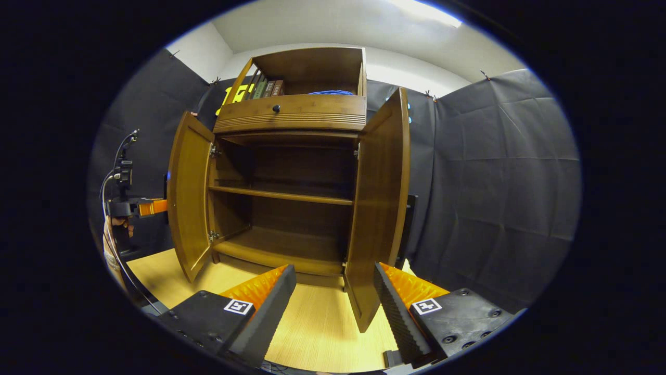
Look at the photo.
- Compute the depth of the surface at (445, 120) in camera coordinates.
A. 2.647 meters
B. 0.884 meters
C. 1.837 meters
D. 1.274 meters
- B
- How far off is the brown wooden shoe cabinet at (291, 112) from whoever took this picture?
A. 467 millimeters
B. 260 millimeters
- A
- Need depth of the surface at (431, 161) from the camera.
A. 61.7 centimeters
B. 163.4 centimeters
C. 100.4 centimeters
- C
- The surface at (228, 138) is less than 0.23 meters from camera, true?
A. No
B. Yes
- A
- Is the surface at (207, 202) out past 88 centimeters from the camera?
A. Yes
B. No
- B
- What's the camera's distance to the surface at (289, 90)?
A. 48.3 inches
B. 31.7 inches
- B
